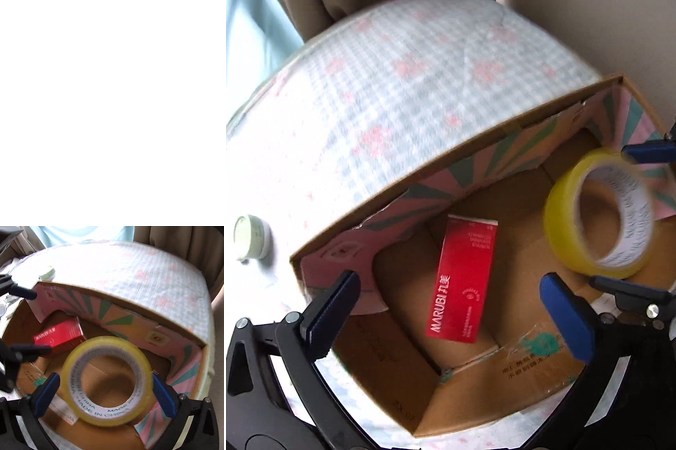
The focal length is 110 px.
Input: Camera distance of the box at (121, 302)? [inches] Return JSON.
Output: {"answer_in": 4.5}
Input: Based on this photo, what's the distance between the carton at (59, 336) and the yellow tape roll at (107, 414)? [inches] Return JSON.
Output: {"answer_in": 5.7}
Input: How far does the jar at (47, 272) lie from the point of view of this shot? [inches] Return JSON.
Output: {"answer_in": 10.8}
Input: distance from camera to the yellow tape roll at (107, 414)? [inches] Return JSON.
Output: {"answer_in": 3.9}
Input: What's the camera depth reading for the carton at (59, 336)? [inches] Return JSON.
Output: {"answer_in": 6.7}
